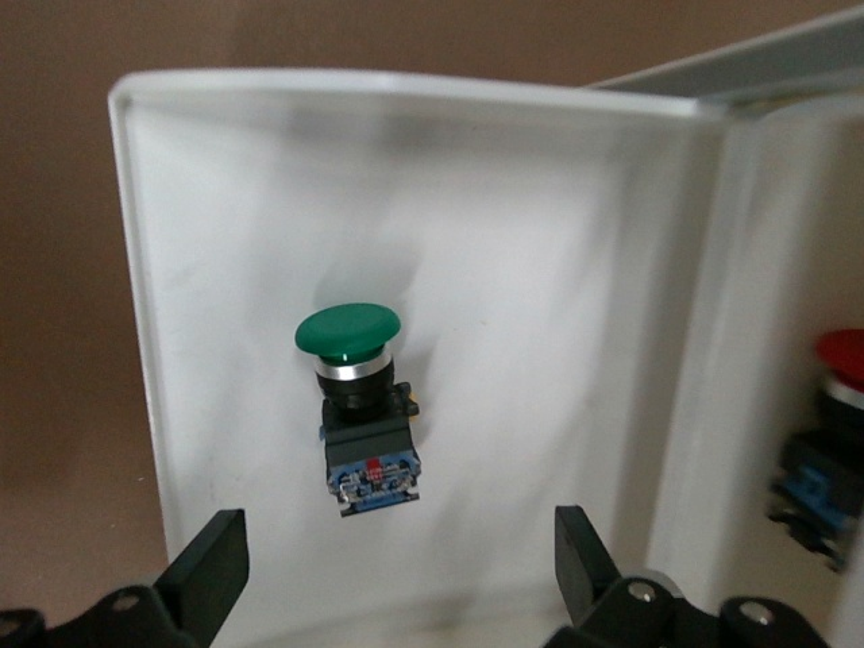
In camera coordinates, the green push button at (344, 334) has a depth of 19.2 cm.
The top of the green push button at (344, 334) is 11.1 cm above the table.
